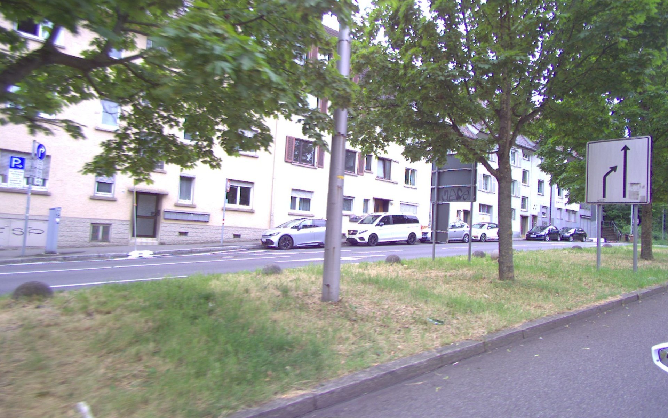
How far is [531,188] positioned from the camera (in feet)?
126

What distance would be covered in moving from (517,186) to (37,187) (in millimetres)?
38100

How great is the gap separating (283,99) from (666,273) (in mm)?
10313

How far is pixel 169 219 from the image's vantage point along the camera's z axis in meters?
16.9

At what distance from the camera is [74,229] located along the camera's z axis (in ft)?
48.6

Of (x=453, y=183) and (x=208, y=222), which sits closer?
(x=453, y=183)

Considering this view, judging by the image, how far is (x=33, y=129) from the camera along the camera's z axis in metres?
3.40

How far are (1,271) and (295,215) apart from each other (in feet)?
44.8

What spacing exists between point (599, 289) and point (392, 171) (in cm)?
1957

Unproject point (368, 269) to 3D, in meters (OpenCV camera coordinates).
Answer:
(0.79, 1.37, 8.42)

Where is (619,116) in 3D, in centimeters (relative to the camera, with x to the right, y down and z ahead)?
(887, -288, 1075)

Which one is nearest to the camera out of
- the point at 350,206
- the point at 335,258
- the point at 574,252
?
the point at 335,258

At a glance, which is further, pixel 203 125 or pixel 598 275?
pixel 598 275

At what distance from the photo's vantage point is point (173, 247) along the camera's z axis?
593 inches

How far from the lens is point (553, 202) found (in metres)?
40.4

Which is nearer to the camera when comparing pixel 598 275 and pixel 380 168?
pixel 598 275

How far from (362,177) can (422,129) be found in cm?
1648

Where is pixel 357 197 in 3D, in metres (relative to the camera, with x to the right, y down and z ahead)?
(1.42, -0.91, 23.42)

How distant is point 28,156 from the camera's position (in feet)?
39.8

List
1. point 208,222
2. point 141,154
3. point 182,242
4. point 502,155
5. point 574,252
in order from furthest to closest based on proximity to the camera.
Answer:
point 208,222 > point 182,242 > point 574,252 > point 502,155 > point 141,154

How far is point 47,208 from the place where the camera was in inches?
565

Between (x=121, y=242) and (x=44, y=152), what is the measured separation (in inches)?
184

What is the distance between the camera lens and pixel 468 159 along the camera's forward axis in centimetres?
913
